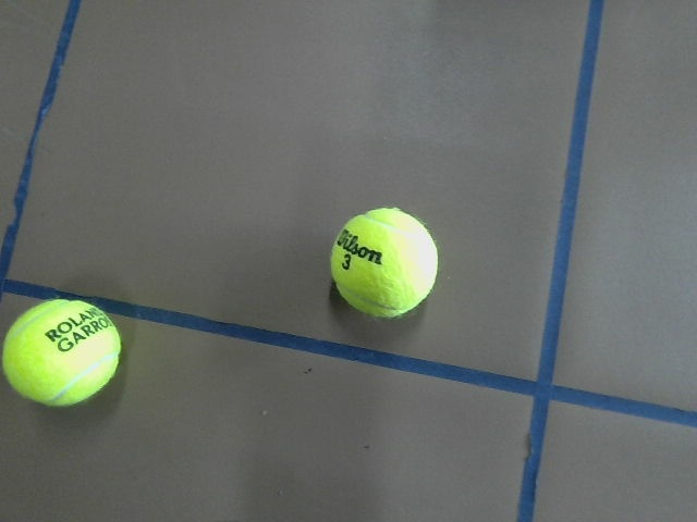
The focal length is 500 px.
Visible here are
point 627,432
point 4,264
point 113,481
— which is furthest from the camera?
point 4,264

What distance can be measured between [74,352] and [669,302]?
0.390 meters

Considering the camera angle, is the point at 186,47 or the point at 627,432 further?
the point at 186,47

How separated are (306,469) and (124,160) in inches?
10.44

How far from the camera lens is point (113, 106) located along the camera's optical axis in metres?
0.391

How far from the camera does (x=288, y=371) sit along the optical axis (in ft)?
1.168

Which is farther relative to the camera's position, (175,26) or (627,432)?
(175,26)

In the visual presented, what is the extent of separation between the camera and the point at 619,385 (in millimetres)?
338

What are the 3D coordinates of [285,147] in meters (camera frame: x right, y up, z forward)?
(-0.048, 0.084, 0.376)

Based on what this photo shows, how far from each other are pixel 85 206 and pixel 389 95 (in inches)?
9.63

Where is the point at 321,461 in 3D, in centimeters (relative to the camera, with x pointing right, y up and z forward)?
(-1.9, -13.9, 34.7)

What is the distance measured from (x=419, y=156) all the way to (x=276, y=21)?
0.155m

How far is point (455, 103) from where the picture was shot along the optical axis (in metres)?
0.370

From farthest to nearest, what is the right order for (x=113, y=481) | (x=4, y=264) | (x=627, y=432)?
(x=4, y=264) → (x=113, y=481) → (x=627, y=432)

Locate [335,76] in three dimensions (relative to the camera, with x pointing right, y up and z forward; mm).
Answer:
(-10, 138, 380)

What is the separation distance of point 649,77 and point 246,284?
32.7cm

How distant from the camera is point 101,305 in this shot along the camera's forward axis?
37.3 cm

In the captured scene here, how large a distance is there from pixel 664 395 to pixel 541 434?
0.086m

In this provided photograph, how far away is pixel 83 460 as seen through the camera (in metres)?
0.359

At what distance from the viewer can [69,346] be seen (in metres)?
0.312

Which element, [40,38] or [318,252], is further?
[40,38]

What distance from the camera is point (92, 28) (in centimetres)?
40.1

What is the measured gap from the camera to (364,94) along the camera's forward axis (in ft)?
1.235
